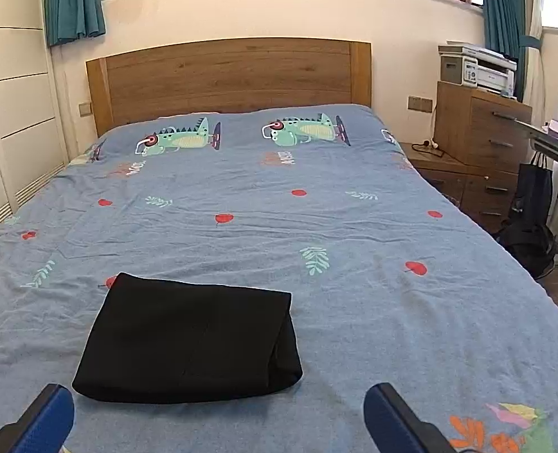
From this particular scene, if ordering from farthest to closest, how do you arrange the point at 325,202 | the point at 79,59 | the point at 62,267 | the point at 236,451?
the point at 79,59 > the point at 325,202 > the point at 62,267 > the point at 236,451

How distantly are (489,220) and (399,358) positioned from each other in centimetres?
188.7

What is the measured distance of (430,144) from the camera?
2020mm

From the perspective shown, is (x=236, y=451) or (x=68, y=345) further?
(x=68, y=345)

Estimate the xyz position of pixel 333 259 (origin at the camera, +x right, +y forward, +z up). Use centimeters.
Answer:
(10.1, 63.2, -5.8)

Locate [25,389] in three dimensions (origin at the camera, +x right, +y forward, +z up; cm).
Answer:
(-32.9, 32.2, -20.6)

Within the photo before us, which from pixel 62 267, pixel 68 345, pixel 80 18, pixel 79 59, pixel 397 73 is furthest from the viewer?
pixel 397 73

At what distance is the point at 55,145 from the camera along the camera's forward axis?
5.477 ft

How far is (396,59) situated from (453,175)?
738mm

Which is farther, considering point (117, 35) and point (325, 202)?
point (117, 35)

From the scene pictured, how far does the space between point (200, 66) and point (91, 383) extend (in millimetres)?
1711

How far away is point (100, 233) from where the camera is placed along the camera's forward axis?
2.300 ft

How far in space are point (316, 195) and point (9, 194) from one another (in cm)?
133.6

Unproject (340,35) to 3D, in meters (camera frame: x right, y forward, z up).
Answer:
(0.385, 1.722, 1.086)

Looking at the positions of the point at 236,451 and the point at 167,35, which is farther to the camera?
the point at 167,35

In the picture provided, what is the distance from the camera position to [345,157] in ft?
4.30

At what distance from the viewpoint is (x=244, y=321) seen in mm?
400

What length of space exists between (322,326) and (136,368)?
255 mm

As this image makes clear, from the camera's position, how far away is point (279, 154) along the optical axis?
50.77 inches

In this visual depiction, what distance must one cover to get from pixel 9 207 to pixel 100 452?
1.44 m

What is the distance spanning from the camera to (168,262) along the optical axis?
597mm

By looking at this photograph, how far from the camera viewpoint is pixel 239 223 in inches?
29.66

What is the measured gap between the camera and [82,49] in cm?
157.8
